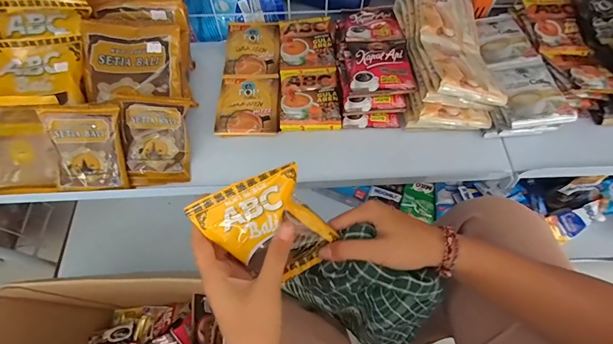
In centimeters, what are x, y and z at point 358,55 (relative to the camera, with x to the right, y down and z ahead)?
(7.3, -16.2, 46.2)

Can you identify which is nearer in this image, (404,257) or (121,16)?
(404,257)

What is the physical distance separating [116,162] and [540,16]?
2.145ft

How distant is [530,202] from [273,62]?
68.1 centimetres

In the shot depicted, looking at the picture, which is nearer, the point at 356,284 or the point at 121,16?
the point at 356,284

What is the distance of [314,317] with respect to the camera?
41.3 cm

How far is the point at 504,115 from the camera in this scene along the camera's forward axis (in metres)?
0.461

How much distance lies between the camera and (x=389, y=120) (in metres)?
0.490

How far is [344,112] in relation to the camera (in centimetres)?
47.3

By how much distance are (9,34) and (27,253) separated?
1.755ft

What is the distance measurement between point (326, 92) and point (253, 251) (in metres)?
0.288

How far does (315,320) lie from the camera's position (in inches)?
16.11

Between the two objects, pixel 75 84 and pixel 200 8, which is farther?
pixel 200 8

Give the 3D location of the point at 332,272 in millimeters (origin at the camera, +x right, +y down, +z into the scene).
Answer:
(25, 95, 315)

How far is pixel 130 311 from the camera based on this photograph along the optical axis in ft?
2.622

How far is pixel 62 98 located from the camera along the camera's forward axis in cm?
45.0

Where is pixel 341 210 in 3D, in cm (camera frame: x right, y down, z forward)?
(8.8, 9.4, 82.6)

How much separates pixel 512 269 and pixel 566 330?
0.078 metres

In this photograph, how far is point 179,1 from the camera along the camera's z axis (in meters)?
0.483

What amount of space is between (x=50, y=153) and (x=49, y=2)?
0.679 ft

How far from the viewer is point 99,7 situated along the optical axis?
0.482m

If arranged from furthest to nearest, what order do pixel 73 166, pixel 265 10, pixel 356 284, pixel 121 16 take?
pixel 265 10 > pixel 121 16 > pixel 73 166 > pixel 356 284

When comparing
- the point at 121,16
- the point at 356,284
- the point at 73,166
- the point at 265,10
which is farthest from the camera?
the point at 265,10
